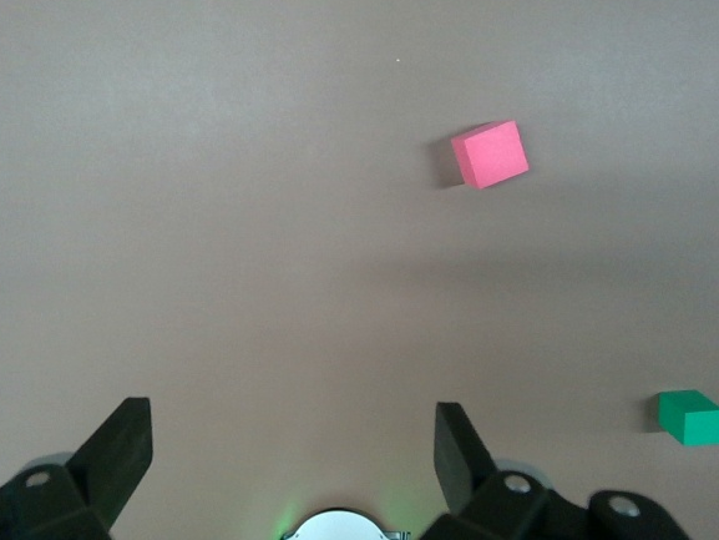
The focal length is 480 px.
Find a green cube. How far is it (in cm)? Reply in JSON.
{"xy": [690, 415], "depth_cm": 61.5}
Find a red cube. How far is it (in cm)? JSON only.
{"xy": [491, 154], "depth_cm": 53.7}
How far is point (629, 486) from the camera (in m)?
0.698
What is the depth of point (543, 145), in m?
0.592
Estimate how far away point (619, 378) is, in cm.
66.0
